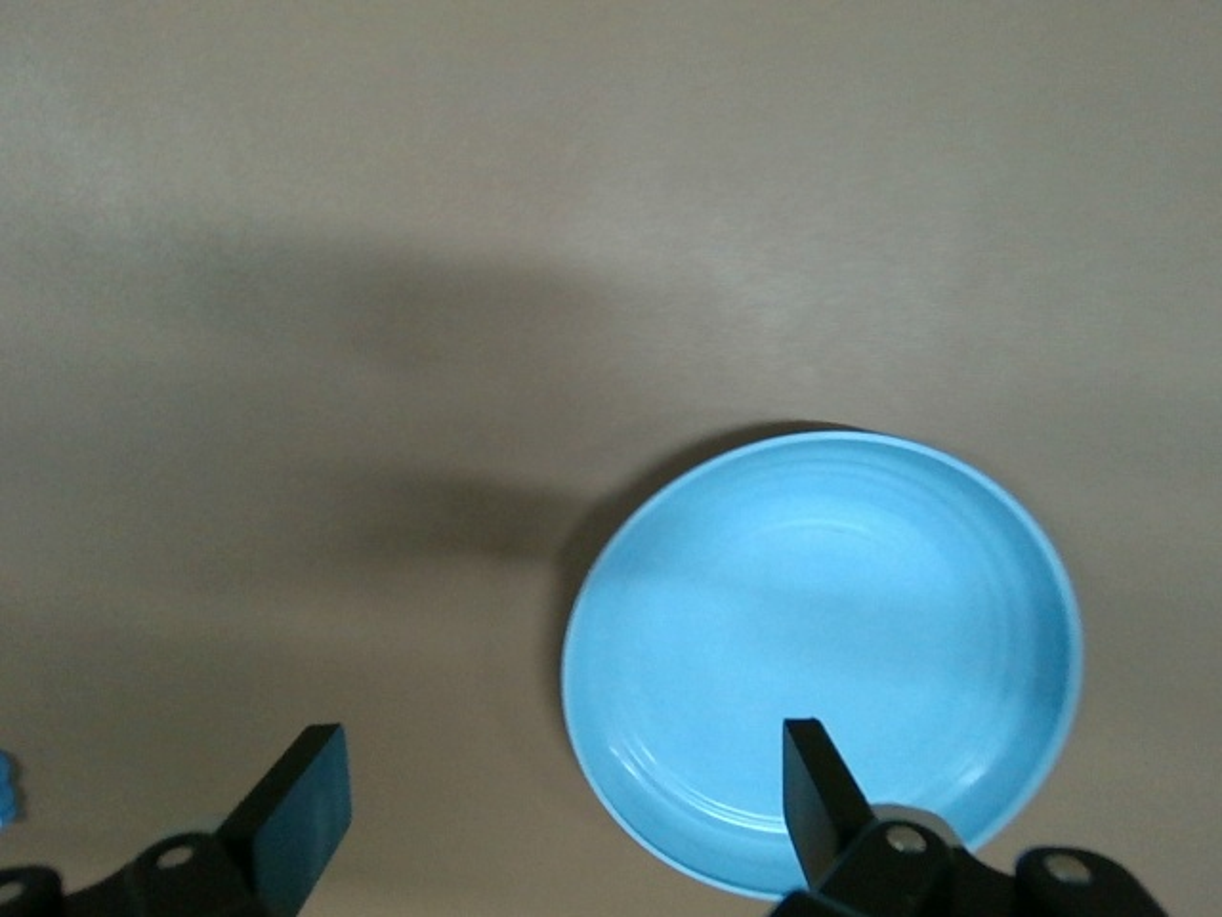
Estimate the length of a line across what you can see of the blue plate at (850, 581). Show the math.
Real size ≈ 19.4 cm
Opposite edges: (565, 717), (1072, 594)
Size in pixels = √((1072 − 565)² + (717 − 594)²) = 522 px
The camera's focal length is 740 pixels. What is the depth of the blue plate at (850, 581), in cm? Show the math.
Distance from the camera = focal length × real size / size in pixels = 740 × 19.4 / 522 = 27.5 cm
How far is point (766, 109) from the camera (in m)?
0.261
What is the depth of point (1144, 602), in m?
0.298
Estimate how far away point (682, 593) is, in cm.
29.3
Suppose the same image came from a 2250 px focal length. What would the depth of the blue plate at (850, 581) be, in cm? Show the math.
Distance from the camera = focal length × real size / size in pixels = 2250 × 19.4 / 522 = 83.6 cm
